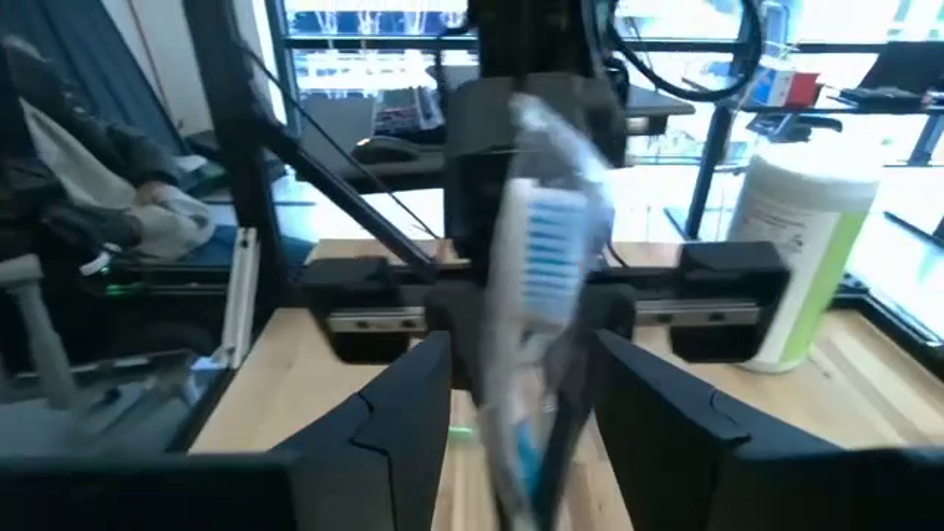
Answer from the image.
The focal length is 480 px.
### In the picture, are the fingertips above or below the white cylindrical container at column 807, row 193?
below

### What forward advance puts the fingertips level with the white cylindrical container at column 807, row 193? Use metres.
0.301 m

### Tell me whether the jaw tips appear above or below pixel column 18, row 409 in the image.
above

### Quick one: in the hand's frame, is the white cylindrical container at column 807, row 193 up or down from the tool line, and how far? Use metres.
down 0.029 m

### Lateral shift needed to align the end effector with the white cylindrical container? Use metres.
right 0.263 m

